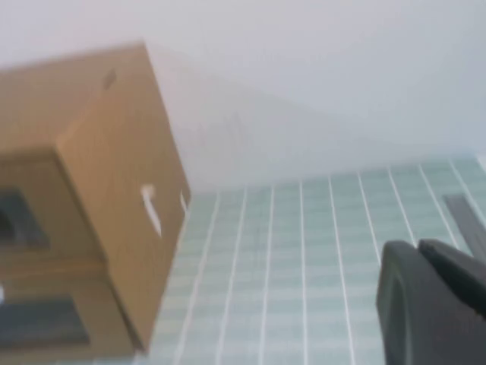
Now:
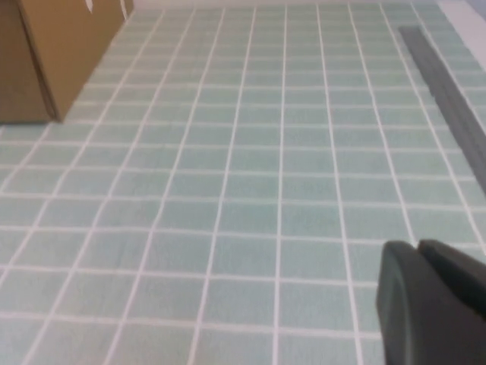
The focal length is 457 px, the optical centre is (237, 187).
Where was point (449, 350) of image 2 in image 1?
on the gripper
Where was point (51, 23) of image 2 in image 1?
[133, 274]
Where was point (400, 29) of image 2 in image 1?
[445, 199]
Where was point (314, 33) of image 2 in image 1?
[361, 212]
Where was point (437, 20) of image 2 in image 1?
[480, 183]
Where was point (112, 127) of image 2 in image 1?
[191, 358]
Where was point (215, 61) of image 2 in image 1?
[274, 259]
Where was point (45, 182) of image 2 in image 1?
out of view
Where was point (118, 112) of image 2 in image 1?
[195, 337]
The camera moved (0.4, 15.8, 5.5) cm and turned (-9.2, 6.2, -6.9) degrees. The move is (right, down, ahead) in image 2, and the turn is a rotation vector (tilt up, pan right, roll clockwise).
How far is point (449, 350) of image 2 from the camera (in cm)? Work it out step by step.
In image 1: it moves with the camera, so can't triangulate
Depth: about 6.6 cm
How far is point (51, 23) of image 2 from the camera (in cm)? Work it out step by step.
In image 1: (133, 274)
Lens distortion: small
Without the rotation = (133, 274) rotated by (9.2, -6.2, 6.9) degrees = (76, 185)
Parallax in y = 185 - 23 = 162 px
Pixels from centre = 185 - 187 = -2 px
Depth = (focal length * move down - pixels from centre * move ahead) / parallax = (457 * 15.8 - (-2) * 5.5) / 162 = (7220.6 - (-11)) / 162 = 7231.6 / 162 = 44.6 cm
